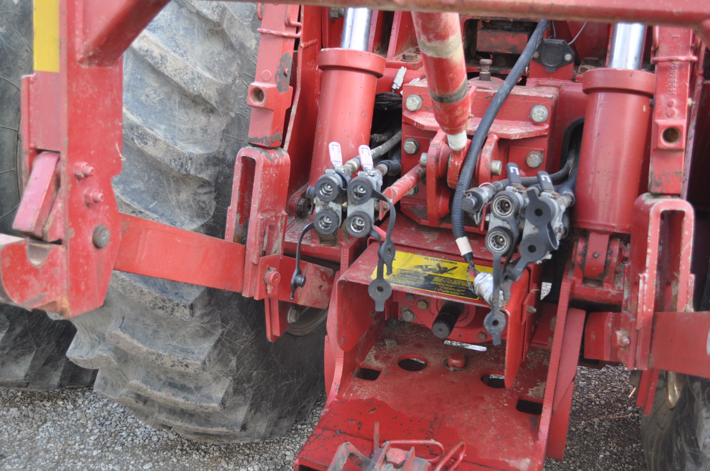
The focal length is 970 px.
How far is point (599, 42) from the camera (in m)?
2.11
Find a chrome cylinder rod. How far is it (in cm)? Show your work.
Position in the image: (627, 45)
Endpoints: (622, 68), (632, 23)
Size in the image = √((632 - 622)² + (68 - 23)²) = 46 px
True size ≈ 8.5 cm
Distance from the camera = focal length × true size / size in the image = 970 × 8.5 / 46 = 179.2 cm
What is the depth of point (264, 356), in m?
2.02
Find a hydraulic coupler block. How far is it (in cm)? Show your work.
Position in the image: (330, 194)
Endpoints: (324, 235), (337, 142)
Size in the image = √((337 - 324)² + (235 - 142)²) = 94 px
True size ≈ 15.6 cm
Distance from the camera = focal length × true size / size in the image = 970 × 15.6 / 94 = 161.0 cm
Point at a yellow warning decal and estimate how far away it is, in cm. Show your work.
Position in the image: (430, 275)
Endpoints: (375, 267), (491, 270)
Size in the image = √((491 - 375)² + (270 - 267)²) = 116 px
True size ≈ 21.9 cm
Distance from the camera = focal length × true size / size in the image = 970 × 21.9 / 116 = 183.1 cm
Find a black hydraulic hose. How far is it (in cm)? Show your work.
Position in the image: (483, 134)
Endpoints: (459, 249), (542, 19)
Size in the image = √((542 - 459)² + (249 - 19)²) = 245 px
True size ≈ 44.4 cm
Distance from the camera = focal length × true size / size in the image = 970 × 44.4 / 245 = 175.8 cm
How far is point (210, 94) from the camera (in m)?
1.75
